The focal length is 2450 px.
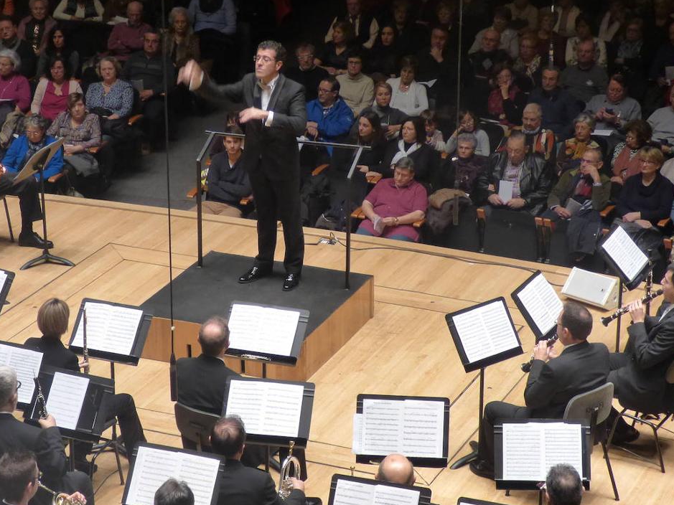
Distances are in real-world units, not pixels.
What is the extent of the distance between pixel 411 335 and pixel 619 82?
12.6 feet

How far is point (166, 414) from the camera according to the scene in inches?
482

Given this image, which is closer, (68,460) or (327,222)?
(68,460)

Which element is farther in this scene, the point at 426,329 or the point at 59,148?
the point at 59,148

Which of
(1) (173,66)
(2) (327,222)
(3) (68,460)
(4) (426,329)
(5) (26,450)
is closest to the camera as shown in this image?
(5) (26,450)

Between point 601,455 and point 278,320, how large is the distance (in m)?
1.67

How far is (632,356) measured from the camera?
37.3 feet

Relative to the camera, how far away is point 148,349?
13.4 metres

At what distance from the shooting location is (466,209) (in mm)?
16137

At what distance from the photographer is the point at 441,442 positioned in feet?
31.5

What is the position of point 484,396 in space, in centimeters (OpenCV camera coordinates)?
(75, 73, 1251)

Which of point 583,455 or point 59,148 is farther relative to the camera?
point 59,148

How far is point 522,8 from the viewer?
18844 mm

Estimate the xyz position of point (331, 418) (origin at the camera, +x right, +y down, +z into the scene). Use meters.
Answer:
(-0.03, 0.83, 12.18)

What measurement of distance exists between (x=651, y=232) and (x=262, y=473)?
6.57 meters

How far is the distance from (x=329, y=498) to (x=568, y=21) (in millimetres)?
10371

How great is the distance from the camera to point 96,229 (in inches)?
656

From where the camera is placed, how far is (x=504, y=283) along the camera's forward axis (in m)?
15.0

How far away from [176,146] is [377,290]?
212 inches

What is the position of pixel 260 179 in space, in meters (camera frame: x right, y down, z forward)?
(-0.41, -0.39, 13.21)

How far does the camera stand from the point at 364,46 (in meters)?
19.6

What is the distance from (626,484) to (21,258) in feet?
19.3

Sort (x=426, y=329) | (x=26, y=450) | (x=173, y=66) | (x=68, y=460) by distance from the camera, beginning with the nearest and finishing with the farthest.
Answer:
1. (x=26, y=450)
2. (x=68, y=460)
3. (x=426, y=329)
4. (x=173, y=66)
